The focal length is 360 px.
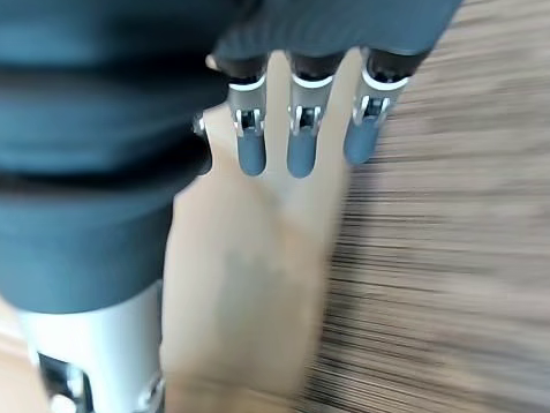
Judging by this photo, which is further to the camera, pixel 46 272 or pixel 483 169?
pixel 483 169

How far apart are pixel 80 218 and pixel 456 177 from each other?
0.581m

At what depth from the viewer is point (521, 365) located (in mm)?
423

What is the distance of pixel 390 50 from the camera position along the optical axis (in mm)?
81

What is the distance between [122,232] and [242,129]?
10.4cm

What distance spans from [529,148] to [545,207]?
9.1 centimetres

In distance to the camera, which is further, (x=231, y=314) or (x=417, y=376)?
(x=417, y=376)

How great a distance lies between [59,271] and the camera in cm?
5.9

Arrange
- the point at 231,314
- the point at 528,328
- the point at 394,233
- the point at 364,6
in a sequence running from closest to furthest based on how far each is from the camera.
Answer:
the point at 364,6 → the point at 231,314 → the point at 528,328 → the point at 394,233

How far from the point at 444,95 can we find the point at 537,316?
1.165 ft

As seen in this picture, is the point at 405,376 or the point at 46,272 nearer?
the point at 46,272

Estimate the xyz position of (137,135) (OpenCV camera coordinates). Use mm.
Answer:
(-19, -10, 49)

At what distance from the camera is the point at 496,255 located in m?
0.488

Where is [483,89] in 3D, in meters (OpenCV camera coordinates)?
(0.313, -0.174, 0.613)

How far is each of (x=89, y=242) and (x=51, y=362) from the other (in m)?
0.036

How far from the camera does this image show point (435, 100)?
62.9 cm

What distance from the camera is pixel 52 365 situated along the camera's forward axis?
72mm

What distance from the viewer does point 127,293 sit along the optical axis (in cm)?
6.9

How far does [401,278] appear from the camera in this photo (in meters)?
0.509

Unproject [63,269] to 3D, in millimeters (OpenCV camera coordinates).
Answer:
(-36, 11, 59)

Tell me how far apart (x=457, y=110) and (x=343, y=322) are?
370mm

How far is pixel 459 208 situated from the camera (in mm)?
533

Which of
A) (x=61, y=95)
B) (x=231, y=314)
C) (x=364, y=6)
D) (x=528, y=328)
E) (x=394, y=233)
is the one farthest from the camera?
(x=394, y=233)
